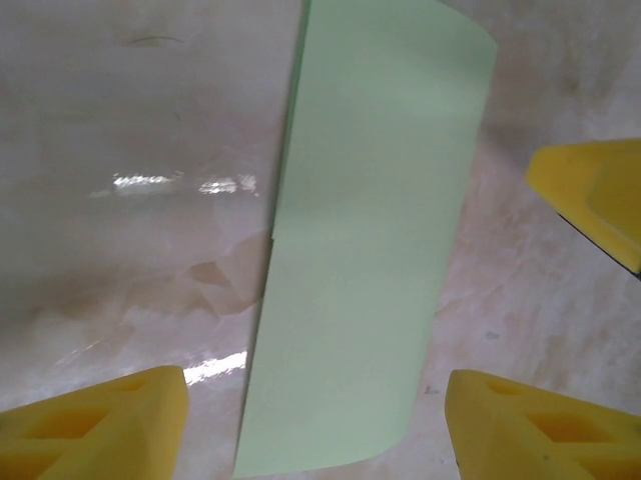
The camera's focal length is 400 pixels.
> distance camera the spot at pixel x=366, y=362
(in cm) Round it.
Roughly 18 cm.
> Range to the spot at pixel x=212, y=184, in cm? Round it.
Roughly 12 cm.
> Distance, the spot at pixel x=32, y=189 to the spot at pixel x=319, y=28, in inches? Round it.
Roughly 4 in.
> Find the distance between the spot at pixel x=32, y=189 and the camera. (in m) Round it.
Roughly 0.10 m.
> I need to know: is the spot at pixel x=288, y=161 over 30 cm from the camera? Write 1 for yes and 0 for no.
0
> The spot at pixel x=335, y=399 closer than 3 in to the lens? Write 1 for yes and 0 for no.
0
